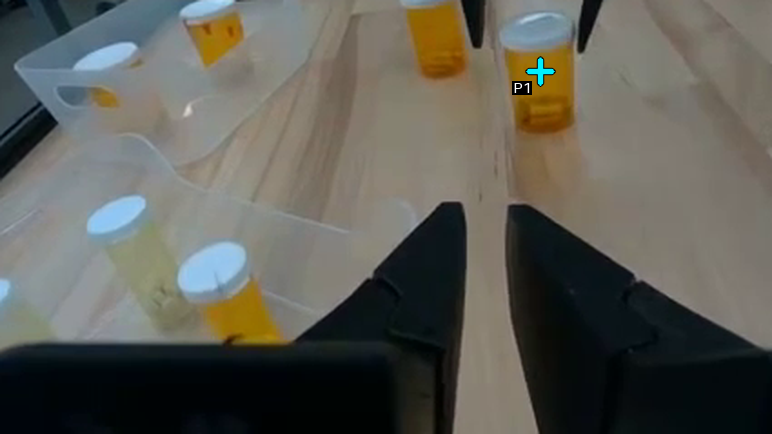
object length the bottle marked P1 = 74 mm.
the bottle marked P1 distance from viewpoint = 353 mm.
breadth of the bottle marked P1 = 40 mm.
